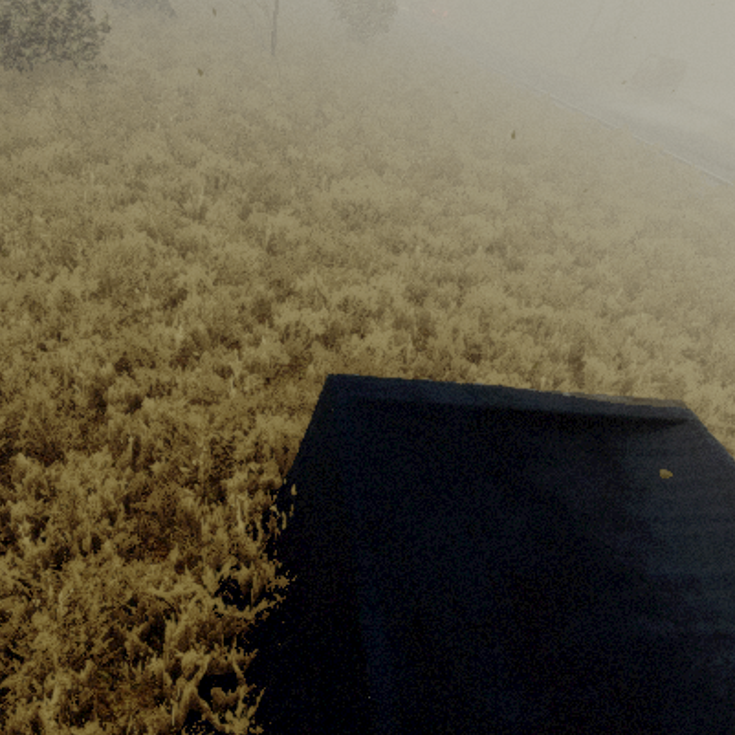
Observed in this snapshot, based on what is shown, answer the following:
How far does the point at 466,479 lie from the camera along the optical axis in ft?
12.2

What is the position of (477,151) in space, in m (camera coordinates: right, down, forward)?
(2.92, -5.63, 15.41)

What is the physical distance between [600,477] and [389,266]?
5.16 m

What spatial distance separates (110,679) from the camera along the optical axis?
357cm

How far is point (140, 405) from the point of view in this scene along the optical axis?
5547 mm

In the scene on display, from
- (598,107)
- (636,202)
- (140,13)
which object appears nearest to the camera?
(636,202)

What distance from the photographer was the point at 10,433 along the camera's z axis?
4881mm

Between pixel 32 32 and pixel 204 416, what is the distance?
10.1 meters

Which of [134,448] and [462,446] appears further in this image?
[134,448]

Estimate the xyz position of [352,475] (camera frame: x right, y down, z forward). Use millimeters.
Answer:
(-71, 594, 3189)

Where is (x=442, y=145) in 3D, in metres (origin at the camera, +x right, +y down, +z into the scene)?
(1.79, -5.13, 13.76)

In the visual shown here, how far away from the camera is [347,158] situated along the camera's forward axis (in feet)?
36.4

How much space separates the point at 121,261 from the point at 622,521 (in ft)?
19.6

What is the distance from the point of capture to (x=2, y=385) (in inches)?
208

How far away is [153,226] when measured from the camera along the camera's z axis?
7.78 meters

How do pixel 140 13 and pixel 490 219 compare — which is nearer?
pixel 490 219

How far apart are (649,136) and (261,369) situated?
2293 centimetres

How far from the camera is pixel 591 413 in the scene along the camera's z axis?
13.5 ft

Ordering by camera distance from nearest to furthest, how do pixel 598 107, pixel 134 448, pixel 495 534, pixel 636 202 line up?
pixel 495 534, pixel 134 448, pixel 636 202, pixel 598 107

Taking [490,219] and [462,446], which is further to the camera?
[490,219]

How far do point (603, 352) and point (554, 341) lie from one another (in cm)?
68

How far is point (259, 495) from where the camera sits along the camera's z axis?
4489 mm

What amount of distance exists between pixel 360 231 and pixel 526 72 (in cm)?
2839
